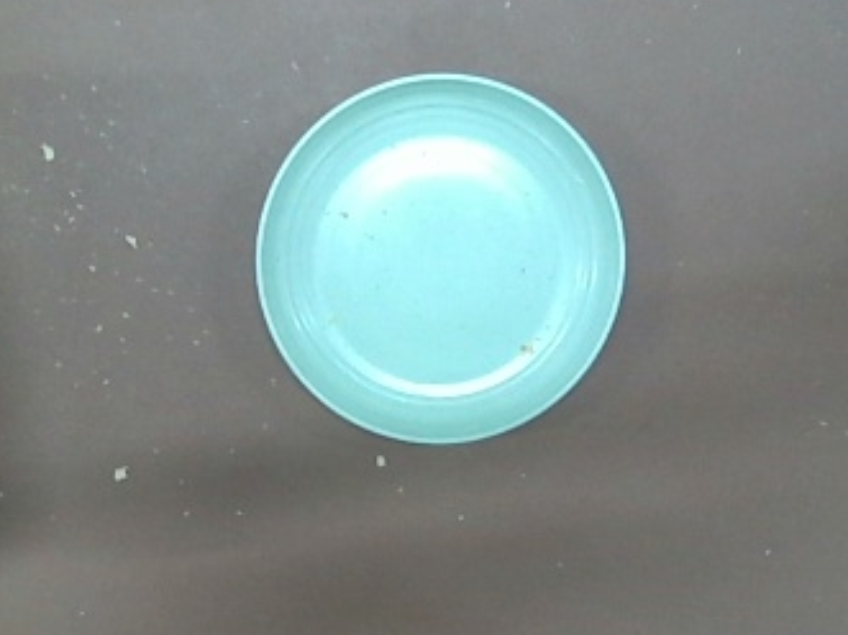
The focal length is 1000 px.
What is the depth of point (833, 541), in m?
0.59
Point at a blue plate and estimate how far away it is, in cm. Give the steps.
Position in the image: (441, 247)
Edges: (257, 258), (623, 258)
Size in the image = 623 - 257 = 366 px
True size ≈ 19.7 cm
Distance = focal length · true size / size in the image = 1000 · 19.7 / 366 = 53.8 cm
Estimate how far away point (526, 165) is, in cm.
53.7
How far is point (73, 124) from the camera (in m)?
0.54
